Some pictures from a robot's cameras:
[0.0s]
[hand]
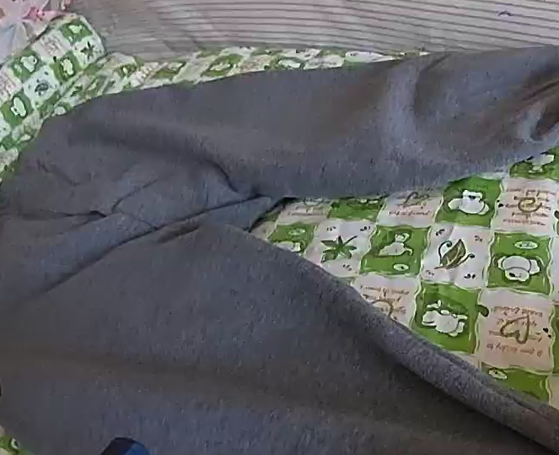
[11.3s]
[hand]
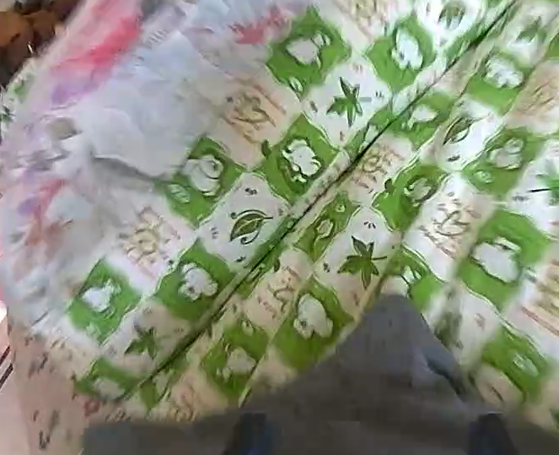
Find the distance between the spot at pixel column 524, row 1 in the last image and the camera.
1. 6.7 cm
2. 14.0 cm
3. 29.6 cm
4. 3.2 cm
3.
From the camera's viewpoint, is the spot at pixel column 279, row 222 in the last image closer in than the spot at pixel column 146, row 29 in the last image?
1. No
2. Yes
1.
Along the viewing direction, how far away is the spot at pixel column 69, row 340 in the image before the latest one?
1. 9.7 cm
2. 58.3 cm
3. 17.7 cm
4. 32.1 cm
4.
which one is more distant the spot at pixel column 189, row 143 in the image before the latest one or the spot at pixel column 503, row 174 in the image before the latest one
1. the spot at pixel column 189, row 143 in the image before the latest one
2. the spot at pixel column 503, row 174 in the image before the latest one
1.
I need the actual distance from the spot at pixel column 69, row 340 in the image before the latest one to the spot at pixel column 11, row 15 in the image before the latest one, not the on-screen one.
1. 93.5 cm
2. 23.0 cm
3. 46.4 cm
3.
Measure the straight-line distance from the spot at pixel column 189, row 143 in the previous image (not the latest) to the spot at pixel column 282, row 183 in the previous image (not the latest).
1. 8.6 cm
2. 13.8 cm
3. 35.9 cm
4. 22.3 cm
1.
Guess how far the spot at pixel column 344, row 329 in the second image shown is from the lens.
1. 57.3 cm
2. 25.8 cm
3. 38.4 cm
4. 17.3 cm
2.
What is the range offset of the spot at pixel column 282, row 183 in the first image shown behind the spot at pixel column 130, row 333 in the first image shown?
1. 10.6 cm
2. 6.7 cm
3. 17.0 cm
2.
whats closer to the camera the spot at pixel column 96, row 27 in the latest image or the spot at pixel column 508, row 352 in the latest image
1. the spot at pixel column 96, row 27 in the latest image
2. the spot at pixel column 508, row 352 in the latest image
2.
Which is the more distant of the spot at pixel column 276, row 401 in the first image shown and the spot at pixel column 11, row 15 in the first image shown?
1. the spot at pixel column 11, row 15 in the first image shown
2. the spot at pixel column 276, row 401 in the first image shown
1.
